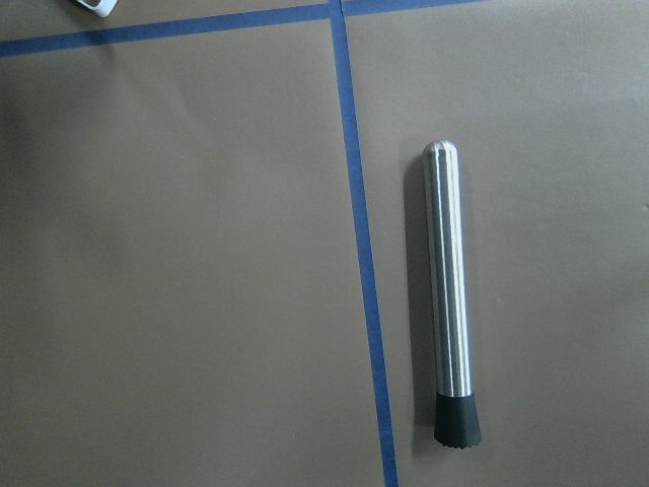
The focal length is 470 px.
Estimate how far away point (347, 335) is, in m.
0.339
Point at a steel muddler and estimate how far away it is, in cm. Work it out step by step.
Location: (448, 294)
Endpoints: (445, 141), (457, 447)
Apparent size = √((457 − 445)² + (447 − 141)²) = 306 px
Actual size ≈ 21.1 cm
Depth = focal length × actual size ÷ apparent size = 470 × 21.1 ÷ 306 = 32.4 cm
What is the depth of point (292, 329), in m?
0.337
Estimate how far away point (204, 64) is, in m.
0.318
